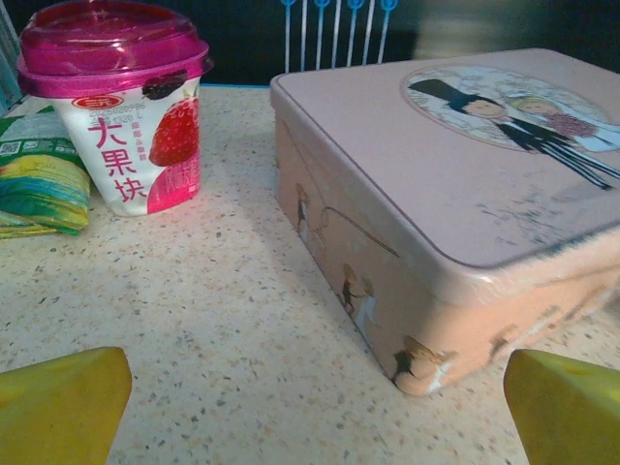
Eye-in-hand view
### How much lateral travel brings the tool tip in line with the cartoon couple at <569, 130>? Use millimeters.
131 to the right

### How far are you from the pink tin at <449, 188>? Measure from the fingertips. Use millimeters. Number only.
93

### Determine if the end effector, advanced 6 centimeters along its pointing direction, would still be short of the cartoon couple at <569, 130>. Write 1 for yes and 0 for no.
1

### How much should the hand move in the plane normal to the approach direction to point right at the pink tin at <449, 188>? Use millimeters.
52 to the right, then 21 up

